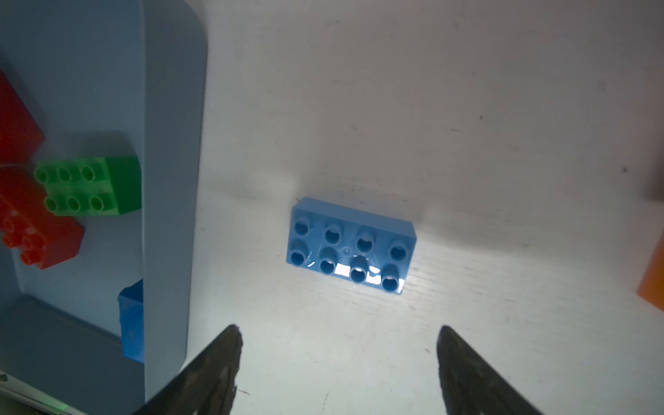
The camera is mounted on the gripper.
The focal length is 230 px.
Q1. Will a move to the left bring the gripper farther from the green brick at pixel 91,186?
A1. no

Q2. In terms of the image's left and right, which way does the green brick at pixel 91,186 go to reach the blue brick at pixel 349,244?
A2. right

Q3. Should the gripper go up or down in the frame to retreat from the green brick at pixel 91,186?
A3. down

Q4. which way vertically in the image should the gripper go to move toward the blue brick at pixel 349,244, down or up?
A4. up

